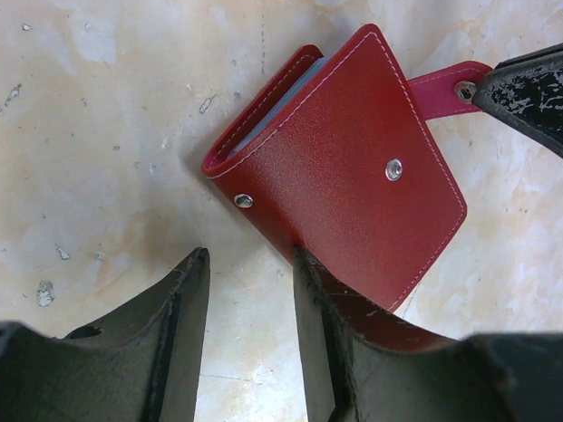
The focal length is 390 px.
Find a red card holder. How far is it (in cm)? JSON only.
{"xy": [314, 187], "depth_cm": 14.2}
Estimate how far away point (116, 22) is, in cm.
12.6
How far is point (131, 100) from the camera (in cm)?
13.2
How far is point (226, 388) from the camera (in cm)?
17.0
